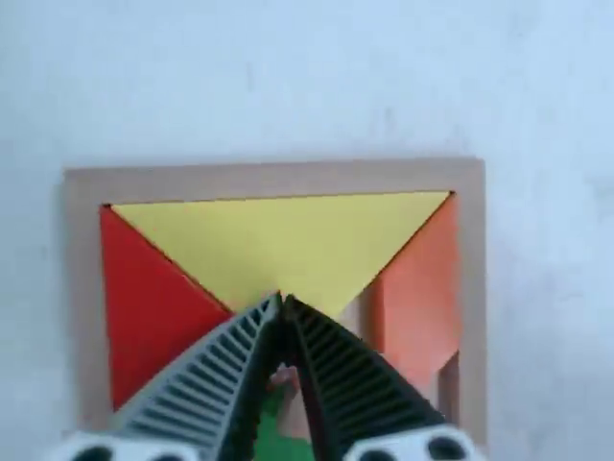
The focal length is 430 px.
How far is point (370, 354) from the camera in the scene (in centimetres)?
9.9

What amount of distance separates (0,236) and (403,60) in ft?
0.43

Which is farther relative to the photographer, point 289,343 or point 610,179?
point 610,179

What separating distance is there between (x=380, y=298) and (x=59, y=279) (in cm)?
9.4

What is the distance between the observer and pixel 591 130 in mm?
149

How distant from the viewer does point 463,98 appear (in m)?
0.14

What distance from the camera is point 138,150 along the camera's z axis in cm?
12.8

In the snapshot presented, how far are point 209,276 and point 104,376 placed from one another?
4.0 centimetres

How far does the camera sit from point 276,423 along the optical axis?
0.13 meters

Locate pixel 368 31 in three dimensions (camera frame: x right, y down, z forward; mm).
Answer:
(19, -63, 136)

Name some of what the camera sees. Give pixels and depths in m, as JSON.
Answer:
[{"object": "square wooden tray", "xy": [279, 173], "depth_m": 0.125}]

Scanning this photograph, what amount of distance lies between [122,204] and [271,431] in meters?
0.08

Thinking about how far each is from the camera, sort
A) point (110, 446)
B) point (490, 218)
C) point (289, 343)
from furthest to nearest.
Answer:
point (490, 218) → point (289, 343) → point (110, 446)

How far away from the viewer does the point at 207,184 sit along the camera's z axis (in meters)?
0.12

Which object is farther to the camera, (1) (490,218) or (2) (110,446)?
(1) (490,218)

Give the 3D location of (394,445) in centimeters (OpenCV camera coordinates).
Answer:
(1.5, 3.6, 7.4)

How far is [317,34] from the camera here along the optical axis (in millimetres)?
134

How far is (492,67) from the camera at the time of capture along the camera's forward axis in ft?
0.47
